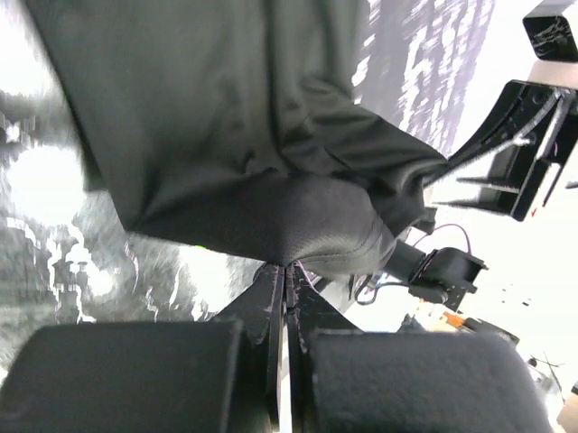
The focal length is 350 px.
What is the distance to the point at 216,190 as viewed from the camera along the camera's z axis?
0.649ft

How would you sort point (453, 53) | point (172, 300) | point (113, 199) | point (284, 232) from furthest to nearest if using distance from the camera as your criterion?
point (453, 53), point (172, 300), point (113, 199), point (284, 232)

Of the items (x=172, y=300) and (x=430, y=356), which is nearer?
(x=430, y=356)

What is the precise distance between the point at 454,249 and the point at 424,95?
0.233 m

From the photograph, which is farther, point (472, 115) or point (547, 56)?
point (472, 115)

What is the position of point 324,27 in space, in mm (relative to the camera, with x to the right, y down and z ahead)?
(25, -141, 255)

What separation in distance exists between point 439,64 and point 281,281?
1.555ft

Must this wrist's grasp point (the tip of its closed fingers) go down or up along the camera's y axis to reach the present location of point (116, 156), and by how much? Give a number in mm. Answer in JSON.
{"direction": "up", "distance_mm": 52}

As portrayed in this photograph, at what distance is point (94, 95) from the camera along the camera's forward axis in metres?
0.159

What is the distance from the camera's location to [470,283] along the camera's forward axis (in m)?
0.497

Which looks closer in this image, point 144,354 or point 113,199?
point 144,354

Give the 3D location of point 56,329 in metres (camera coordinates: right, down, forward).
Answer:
(-0.023, 0.011, 0.034)

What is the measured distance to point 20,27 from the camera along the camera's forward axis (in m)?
0.134

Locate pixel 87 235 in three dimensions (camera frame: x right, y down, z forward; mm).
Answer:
(-110, 9, 189)

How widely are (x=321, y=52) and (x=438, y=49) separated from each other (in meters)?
0.265

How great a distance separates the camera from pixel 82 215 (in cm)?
18.3

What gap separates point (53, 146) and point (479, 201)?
286 mm

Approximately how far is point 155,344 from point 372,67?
36.1cm

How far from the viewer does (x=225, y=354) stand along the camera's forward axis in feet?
0.109

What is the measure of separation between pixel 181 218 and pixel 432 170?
190 mm

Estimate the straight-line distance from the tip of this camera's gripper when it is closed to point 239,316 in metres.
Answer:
0.068

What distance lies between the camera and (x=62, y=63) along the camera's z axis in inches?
5.76

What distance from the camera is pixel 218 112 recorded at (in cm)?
21.6

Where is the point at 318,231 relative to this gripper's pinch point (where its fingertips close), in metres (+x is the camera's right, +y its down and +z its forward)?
(0.015, -0.014, 0.013)

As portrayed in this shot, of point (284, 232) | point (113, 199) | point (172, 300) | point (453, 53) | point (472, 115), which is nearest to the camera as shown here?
point (284, 232)

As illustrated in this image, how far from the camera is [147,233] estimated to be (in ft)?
0.650

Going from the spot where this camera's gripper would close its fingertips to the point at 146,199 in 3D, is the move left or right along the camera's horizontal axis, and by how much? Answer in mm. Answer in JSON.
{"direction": "left", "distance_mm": 79}
